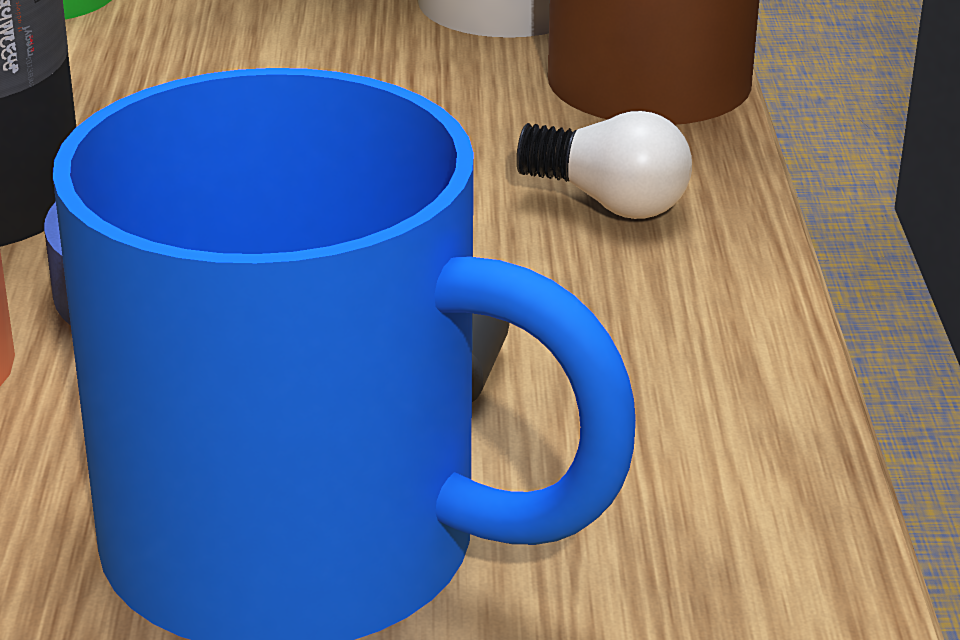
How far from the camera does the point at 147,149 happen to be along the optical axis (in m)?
0.383

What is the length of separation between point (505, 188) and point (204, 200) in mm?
143

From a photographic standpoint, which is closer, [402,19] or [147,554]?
[147,554]

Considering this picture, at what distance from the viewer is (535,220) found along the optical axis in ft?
1.675

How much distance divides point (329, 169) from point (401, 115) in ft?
0.077

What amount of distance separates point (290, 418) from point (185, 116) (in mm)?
75

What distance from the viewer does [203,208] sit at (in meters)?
0.398

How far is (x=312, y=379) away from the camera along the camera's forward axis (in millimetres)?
340

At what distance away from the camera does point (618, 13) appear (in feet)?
1.778

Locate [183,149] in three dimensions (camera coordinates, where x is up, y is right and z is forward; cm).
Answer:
(3.4, -5.8, 38.9)

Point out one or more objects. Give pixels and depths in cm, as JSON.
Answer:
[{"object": "bulb", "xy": [613, 161], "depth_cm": 49.6}]

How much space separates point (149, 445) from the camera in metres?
0.352

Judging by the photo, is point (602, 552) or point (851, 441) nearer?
point (602, 552)

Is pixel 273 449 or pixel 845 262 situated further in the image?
pixel 845 262

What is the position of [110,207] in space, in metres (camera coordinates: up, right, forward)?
(0.022, -0.071, 0.379)

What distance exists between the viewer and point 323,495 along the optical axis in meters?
0.353

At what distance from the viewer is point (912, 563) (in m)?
0.394
